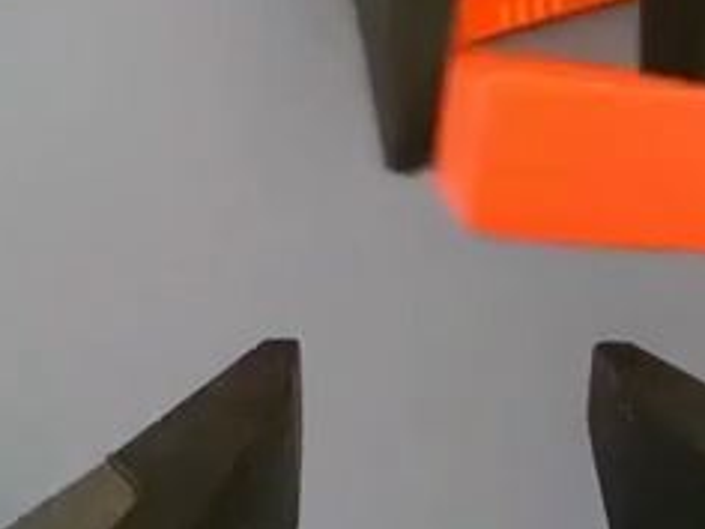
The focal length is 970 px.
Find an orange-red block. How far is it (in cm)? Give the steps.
Pixel: (595, 156)
Edges: (605, 246), (626, 71)
Size in pixels = √((626 - 605)² + (246 - 71)²) = 176 px
Real size ≈ 1.7 cm
Distance from the camera = focal length × real size / size in pixels = 970 × 1.7 / 176 = 9.4 cm
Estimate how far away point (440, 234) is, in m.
0.339
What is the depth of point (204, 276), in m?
0.352
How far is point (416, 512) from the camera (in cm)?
28.0
